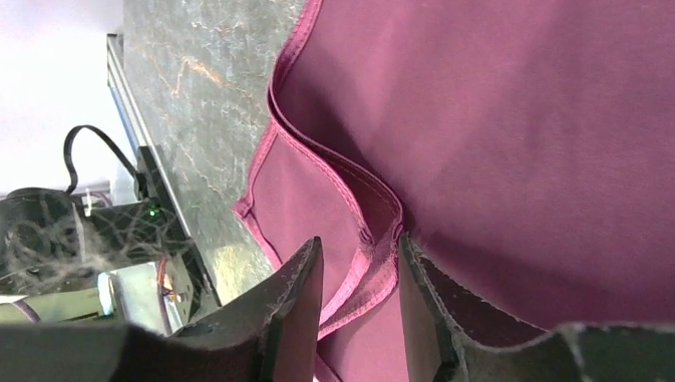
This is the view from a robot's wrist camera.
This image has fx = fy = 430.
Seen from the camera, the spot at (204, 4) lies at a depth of 11.9 inches.
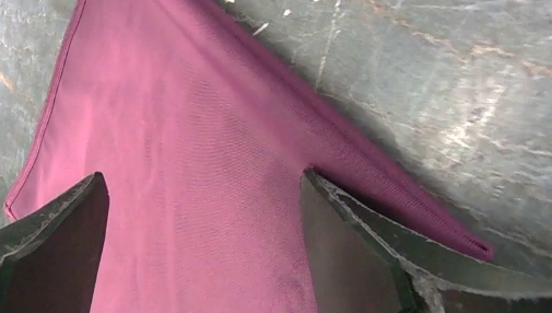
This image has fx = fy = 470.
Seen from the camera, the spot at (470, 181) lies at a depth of 4.9 inches.
